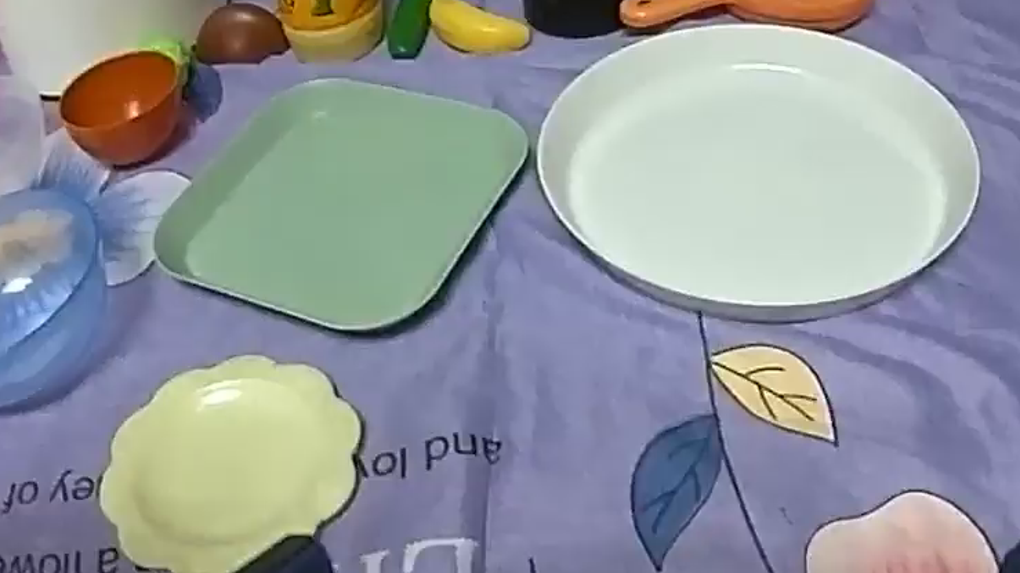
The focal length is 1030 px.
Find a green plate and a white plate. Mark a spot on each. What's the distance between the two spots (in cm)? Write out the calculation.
Green plate: pixel (351, 195), depth: about 43.7 cm
White plate: pixel (750, 170), depth: about 44.6 cm
Difference in the image plane: about 17.6 cm
Depth difference = 44.6 - 43.7 = 0.9 cm
Total distance = sqrt(difference in the image plane^2 + depth difference^2) = sqrt(17.6^2 + 0.9^2) = 17.6 cm
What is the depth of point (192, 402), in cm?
35.6
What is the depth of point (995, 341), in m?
0.38
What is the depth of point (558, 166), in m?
0.44
